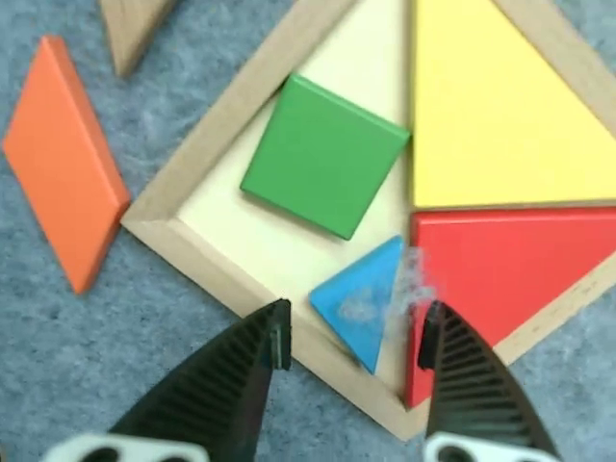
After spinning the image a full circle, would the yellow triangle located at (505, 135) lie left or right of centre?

right

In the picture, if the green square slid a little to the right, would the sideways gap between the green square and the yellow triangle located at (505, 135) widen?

no

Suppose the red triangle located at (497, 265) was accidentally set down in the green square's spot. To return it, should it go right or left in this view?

right

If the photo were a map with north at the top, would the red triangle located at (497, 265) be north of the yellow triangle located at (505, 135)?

no

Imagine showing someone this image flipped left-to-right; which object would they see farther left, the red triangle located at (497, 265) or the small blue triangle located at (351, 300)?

the red triangle

